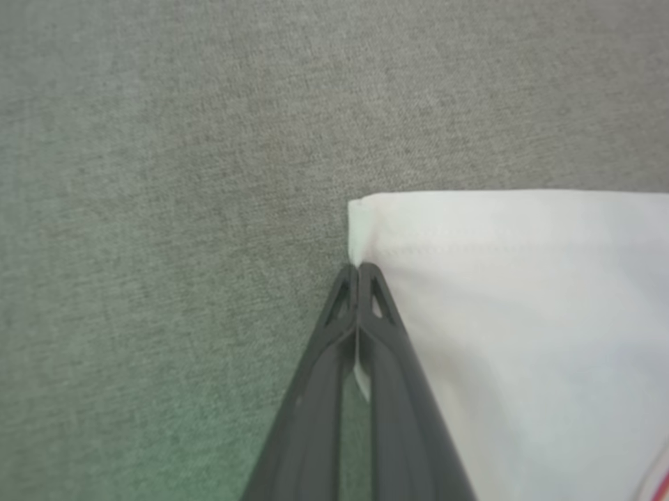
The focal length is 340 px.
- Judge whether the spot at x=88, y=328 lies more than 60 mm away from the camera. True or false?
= True.
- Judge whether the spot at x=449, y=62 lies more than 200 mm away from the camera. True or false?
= False.
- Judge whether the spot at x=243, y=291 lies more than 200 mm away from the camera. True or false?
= False.
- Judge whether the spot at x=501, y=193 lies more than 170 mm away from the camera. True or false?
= False.
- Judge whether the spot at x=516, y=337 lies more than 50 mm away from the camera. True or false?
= True.
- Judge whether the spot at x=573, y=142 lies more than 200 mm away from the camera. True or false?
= False.
